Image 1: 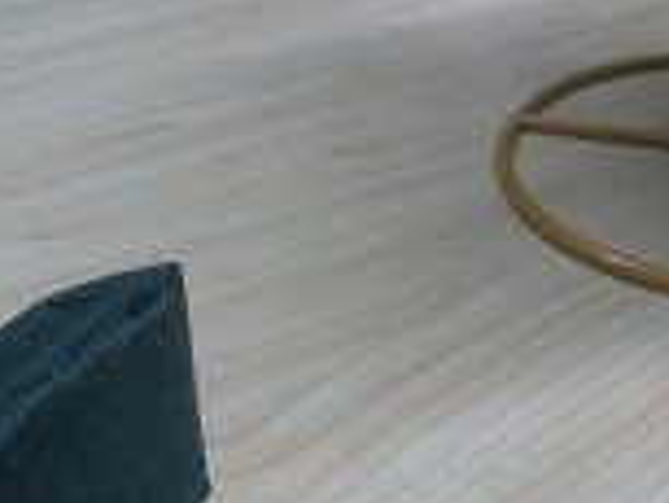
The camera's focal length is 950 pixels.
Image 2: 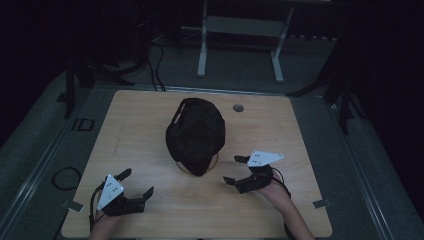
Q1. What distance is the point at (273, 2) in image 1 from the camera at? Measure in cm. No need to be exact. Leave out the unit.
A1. 45

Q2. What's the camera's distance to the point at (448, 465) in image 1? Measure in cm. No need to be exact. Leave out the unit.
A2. 20

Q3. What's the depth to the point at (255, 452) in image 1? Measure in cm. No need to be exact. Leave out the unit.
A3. 21

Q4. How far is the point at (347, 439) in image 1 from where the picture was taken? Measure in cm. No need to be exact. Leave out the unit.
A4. 21

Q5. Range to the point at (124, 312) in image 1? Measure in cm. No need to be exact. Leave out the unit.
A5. 9

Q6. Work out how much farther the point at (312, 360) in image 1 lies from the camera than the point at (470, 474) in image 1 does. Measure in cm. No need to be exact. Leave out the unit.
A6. 4

